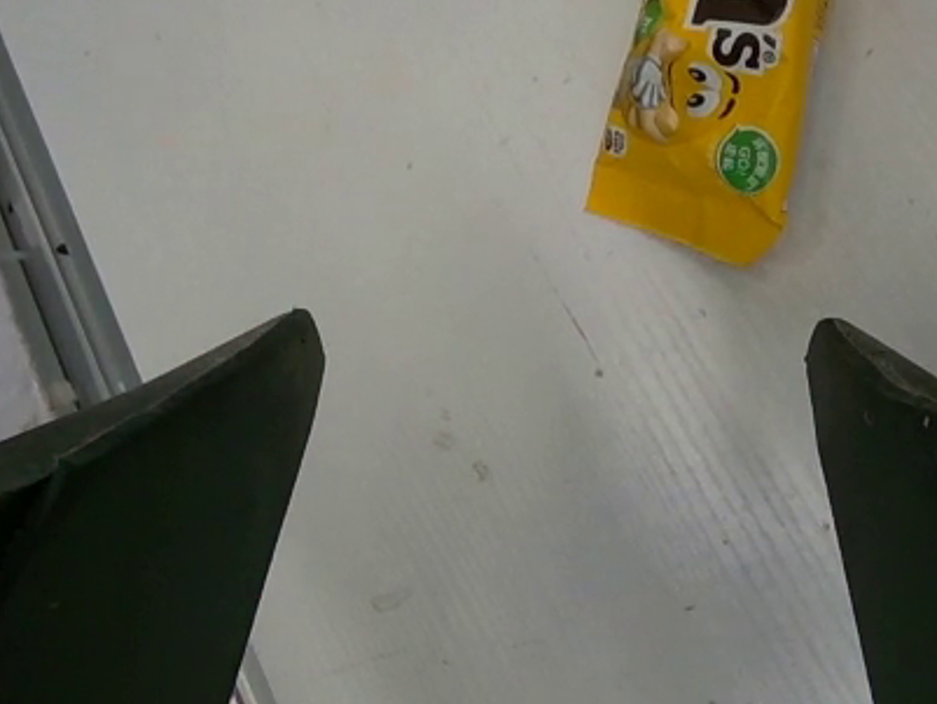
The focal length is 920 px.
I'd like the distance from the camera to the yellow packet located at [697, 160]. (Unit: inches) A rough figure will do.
9 inches.

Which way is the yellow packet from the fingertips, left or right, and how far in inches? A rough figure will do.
Right: 1 inch.

